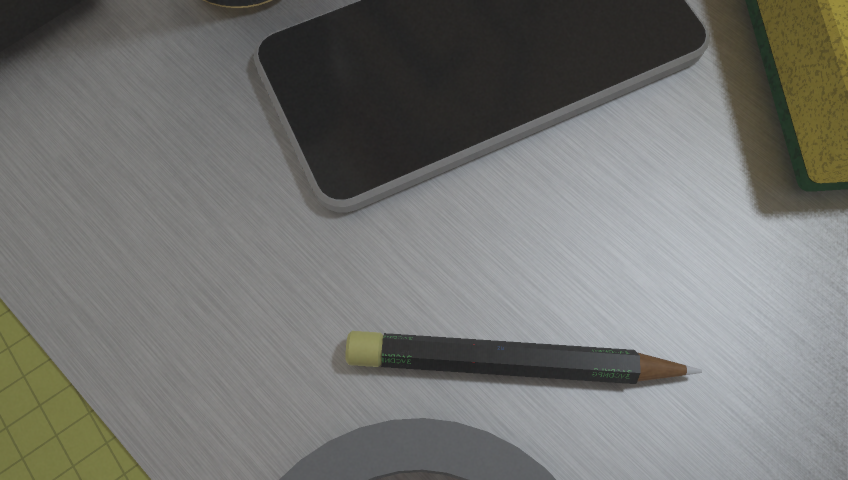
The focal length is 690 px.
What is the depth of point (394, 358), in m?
0.21
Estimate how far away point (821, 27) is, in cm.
22.2
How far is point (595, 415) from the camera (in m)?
0.21
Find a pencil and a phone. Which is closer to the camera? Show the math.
Pencil: pixel (508, 358), depth ≈ 21.0 cm
Phone: pixel (455, 80), depth ≈ 24.6 cm
Comparison: 21.0 < 24.6
Answer: pencil
